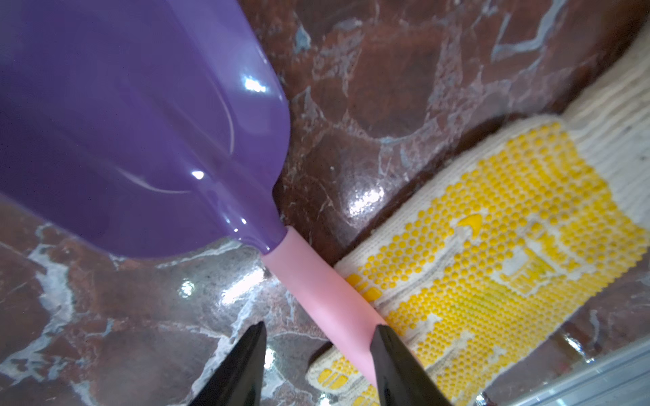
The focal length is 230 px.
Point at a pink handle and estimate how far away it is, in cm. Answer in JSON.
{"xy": [346, 317], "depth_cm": 9.5}
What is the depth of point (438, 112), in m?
0.088
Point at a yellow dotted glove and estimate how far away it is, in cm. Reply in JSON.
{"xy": [522, 230], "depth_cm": 10.1}
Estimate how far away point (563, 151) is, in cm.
8.7
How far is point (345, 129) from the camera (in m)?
0.087
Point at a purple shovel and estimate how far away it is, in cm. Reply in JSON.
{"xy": [145, 112], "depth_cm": 7.1}
